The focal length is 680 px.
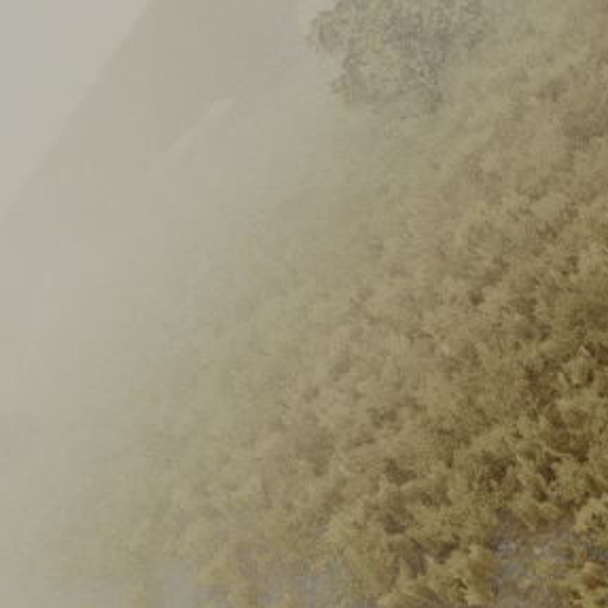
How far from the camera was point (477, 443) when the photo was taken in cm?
597

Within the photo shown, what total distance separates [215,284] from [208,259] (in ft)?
10.0

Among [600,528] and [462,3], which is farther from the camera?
[462,3]

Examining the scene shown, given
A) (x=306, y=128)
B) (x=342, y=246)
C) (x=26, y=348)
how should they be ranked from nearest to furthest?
1. (x=342, y=246)
2. (x=306, y=128)
3. (x=26, y=348)

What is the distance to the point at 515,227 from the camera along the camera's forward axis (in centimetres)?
765

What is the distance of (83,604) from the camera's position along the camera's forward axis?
11.0 metres

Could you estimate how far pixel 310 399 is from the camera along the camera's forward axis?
33.4 feet

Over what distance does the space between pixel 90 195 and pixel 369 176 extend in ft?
74.8

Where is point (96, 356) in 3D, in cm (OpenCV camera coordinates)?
(-673, 186, 2262)

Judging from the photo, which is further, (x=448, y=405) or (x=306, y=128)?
(x=306, y=128)

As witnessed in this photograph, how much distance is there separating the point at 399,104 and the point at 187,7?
13821mm

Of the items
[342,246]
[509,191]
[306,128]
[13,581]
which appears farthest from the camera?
[306,128]

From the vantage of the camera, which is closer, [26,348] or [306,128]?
[306,128]

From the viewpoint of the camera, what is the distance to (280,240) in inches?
597

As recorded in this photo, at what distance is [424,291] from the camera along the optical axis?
8644 mm

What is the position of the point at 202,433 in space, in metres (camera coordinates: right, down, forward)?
(-1.71, 2.24, 11.47)

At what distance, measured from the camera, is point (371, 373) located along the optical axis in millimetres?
8894

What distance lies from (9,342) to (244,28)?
2127cm

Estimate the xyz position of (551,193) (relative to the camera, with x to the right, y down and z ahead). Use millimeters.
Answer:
(2990, -1282, 8184)

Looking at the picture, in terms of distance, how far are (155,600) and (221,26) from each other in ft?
69.2

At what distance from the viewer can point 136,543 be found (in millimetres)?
10218

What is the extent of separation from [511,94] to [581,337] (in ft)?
17.3
